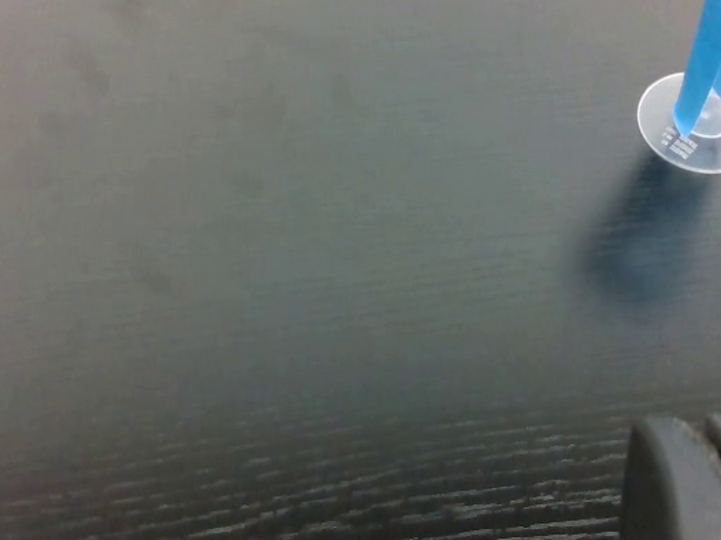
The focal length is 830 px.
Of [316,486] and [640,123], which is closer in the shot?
[316,486]

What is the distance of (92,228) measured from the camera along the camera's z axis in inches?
12.99

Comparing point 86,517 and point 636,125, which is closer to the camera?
point 86,517

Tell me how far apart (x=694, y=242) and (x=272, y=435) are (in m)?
0.18

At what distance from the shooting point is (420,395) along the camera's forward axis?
291mm

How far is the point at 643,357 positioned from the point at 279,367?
0.426 feet

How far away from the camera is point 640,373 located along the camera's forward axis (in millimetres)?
293

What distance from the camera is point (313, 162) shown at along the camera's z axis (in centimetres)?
34.4

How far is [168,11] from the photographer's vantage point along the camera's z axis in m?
0.39

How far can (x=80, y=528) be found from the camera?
0.892 ft

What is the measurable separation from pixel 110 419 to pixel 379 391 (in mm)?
93

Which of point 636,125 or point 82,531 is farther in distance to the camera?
point 636,125

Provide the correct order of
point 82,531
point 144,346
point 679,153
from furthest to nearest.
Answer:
point 679,153 → point 144,346 → point 82,531

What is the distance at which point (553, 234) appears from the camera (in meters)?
0.32

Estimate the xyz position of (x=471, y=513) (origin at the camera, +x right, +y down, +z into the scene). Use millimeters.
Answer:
(36, 79, 270)

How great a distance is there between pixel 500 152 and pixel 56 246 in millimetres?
181

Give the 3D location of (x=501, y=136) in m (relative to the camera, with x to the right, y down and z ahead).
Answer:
(0.059, -0.056, 0.349)

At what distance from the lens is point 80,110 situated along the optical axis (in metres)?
0.36

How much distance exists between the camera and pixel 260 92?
0.36 meters

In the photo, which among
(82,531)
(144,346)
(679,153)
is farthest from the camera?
(679,153)

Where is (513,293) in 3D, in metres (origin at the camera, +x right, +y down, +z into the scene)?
(0.057, 0.009, 0.311)

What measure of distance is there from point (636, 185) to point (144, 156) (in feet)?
0.66

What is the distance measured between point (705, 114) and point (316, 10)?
178 mm
